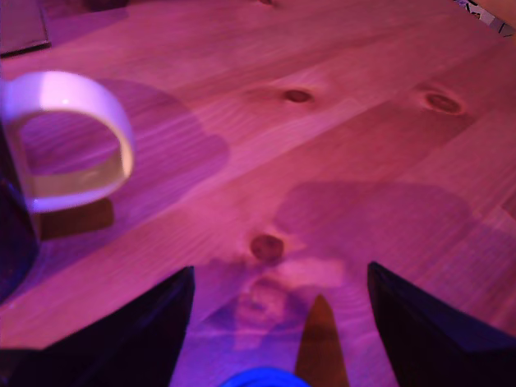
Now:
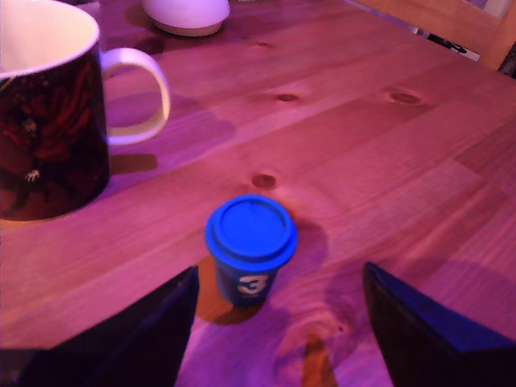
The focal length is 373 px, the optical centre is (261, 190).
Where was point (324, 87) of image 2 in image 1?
[346, 80]
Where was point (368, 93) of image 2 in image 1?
[399, 92]
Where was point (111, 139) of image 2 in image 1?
[36, 202]
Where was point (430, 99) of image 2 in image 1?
[471, 106]
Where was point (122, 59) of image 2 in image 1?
[43, 104]
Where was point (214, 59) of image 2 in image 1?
[201, 23]
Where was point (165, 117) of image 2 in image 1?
[125, 172]
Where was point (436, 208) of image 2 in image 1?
[485, 291]
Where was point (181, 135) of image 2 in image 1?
[151, 161]
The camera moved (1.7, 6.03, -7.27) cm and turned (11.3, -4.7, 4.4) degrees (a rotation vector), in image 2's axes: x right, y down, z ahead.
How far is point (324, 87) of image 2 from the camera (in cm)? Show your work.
In image 1: (346, 80)
Lens distortion: small
Corrected for the turn = (346, 80) rotated by (-11.3, 4.7, -4.4) degrees = (369, 148)
Parallax in y = 148 - 87 = 61 px
Pixels from centre = 148 - 190 = -42 px
Depth = (focal length · move down - pixels from centre · move ahead) / parallax = (373 · 6.03 - (-42) · (-7.27)) / 61 = (2249.19 - 305.34) / 61 = 1943.85 / 61 = 31.9 cm
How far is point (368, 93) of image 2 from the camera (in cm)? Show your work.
In image 1: (399, 92)
Lens distortion: small
Corrected for the turn = (399, 92) rotated by (-11.3, 4.7, -4.4) degrees = (424, 154)
Parallax in y = 154 - 93 = 61 px
Pixels from centre = 154 - 190 = -36 px
Depth = (focal length · move down - pixels from centre · move ahead) / parallax = (373 · 6.03 - (-36) · (-7.27)) / 61 = (2249.19 - 261.72) / 61 = 1987.47 / 61 = 32.6 cm
